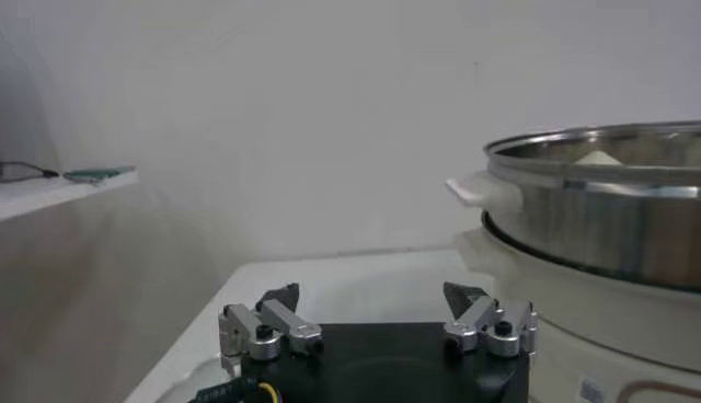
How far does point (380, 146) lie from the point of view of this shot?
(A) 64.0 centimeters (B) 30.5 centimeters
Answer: (A)
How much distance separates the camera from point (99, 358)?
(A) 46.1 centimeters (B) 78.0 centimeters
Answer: (B)
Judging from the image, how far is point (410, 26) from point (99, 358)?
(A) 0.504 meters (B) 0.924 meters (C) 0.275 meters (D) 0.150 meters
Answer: (B)
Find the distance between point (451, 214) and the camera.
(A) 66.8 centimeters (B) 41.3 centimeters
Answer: (A)
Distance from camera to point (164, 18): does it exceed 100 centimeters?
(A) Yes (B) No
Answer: (B)
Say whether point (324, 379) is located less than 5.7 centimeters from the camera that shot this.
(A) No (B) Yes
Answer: (A)
